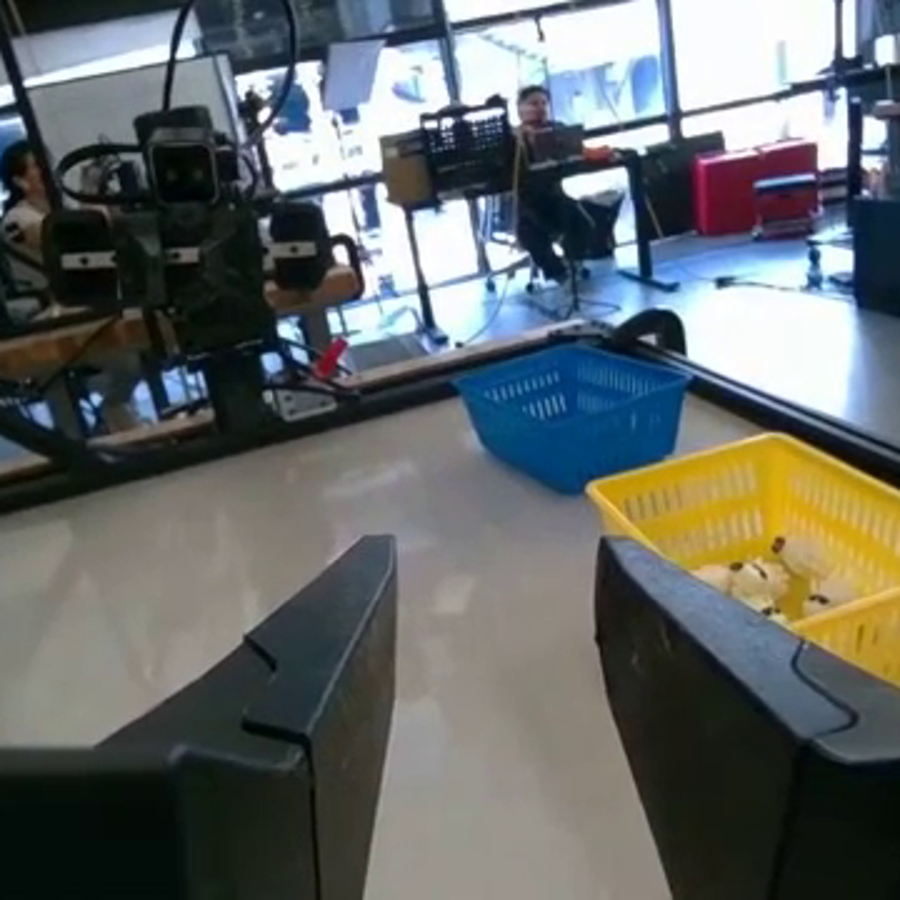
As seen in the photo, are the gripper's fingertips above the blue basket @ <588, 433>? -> No.
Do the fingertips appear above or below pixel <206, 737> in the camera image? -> In the camera image, the fingertips are above pixel <206, 737>.
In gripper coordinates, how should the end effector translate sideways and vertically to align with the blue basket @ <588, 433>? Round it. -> Aligning the claw with the blue basket @ <588, 433> in the tool frame takes 3 inches right and 5 inches down.
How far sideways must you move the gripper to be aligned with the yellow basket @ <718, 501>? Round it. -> Laterally, the yellow basket @ <718, 501> lies away from the gripper tips by 5 inches right.
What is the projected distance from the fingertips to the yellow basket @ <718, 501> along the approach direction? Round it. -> The forward distance from the fingertips along the gripper's pointing direction to the yellow basket @ <718, 501> is 11 inches.
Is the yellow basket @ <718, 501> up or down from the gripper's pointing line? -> For pointing at the yellow basket @ <718, 501>, the required vertical shift in gripper coordinates is down.
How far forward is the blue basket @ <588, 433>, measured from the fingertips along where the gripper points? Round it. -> Along where the gripper points, the separation between its tips and the blue basket @ <588, 433> is 16 inches.
